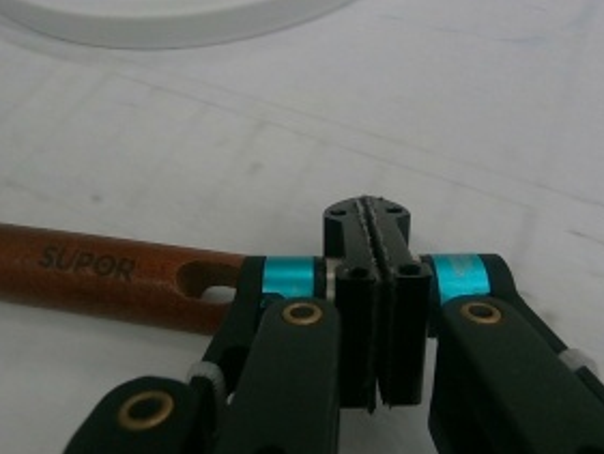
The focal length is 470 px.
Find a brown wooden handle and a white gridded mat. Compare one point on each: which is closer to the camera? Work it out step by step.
Brown wooden handle: at (31, 263), depth: about 10.2 cm
White gridded mat: at (557, 125), depth: about 13.3 cm
Comparison: 10.2 < 13.3
Closer to the camera: brown wooden handle
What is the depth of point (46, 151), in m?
0.139
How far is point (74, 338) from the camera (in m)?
0.108
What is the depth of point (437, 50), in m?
0.152
